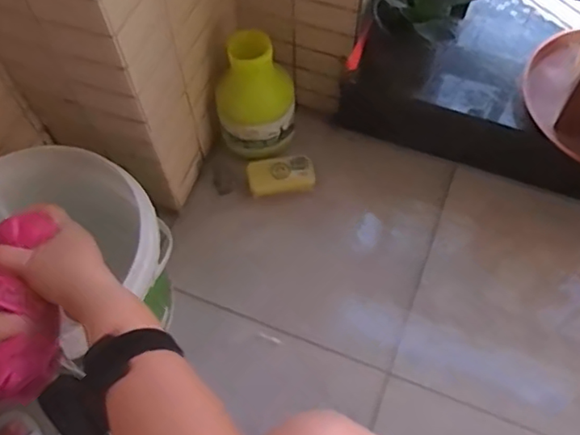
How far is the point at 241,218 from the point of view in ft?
3.237

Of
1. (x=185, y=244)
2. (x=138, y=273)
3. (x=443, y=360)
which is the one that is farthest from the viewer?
(x=185, y=244)

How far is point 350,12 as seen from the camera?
32.82 inches

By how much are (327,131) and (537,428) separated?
555mm

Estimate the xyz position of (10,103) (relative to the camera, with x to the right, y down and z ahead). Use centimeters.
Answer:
(-38.9, -15.8, 79.2)

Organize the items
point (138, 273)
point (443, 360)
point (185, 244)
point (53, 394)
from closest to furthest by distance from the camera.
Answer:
point (53, 394) < point (138, 273) < point (443, 360) < point (185, 244)

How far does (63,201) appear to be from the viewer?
0.722 m

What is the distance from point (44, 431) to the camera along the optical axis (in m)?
0.815

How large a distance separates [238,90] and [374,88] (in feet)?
0.731

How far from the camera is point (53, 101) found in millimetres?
807

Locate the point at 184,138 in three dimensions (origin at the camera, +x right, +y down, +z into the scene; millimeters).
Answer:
(-165, -123, 901)

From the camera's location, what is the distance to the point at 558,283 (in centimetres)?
91.8

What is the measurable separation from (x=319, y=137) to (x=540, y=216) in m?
0.389

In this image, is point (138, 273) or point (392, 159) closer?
point (138, 273)

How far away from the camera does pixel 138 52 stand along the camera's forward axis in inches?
26.35

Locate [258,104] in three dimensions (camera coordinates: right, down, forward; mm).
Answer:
(-48, -173, 887)

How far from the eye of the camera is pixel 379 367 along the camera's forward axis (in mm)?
851

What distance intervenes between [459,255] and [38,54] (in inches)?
26.80

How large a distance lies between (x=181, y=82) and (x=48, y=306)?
1.452 feet

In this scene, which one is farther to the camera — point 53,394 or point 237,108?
point 237,108

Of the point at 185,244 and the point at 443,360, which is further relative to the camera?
the point at 185,244

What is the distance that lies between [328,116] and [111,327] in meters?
0.681

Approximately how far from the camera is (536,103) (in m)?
0.892
